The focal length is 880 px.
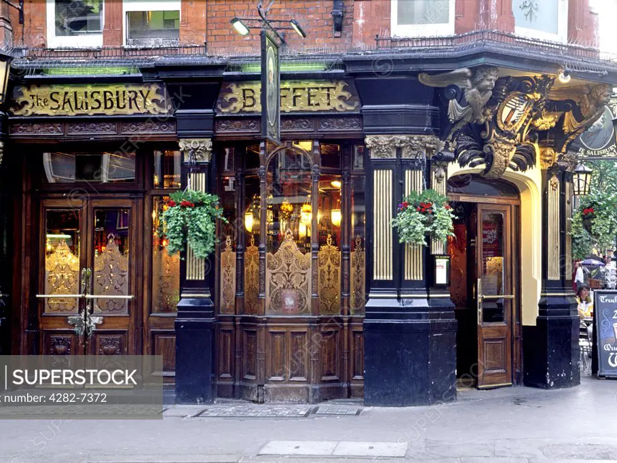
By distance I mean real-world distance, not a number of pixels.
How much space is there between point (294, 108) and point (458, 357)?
473cm

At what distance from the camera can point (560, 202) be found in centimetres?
1331

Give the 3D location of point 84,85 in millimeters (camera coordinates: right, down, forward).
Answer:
(-3054, -1985, 11987)

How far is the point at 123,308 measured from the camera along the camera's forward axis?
12681mm

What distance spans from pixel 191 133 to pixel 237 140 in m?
0.65

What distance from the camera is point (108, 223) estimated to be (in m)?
12.8

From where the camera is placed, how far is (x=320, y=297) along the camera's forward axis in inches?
475

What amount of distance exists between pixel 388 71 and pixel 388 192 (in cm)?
155

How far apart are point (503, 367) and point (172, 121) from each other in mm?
5997

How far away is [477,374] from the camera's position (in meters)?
12.8

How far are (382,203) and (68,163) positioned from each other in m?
4.71

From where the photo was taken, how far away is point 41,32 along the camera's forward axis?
12.4 m

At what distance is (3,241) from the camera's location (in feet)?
40.1

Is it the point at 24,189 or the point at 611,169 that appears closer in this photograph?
the point at 24,189

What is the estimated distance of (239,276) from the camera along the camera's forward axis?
12.2 m

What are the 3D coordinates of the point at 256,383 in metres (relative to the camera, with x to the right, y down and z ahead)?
(-0.71, 2.07, 11.99)

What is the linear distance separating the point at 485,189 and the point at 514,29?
2522 mm

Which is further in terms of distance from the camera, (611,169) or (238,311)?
(611,169)

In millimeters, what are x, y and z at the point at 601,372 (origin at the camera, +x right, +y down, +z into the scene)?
(4556, 2194, 13664)

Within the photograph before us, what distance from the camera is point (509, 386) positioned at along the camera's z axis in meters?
13.1
